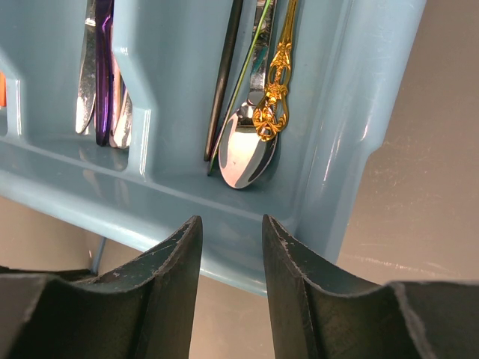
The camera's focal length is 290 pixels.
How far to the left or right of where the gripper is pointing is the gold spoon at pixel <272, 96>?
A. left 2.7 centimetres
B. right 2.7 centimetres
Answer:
B
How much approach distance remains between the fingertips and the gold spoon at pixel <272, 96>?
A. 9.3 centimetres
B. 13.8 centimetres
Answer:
A
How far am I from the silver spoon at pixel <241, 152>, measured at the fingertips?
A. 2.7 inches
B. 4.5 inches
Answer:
A
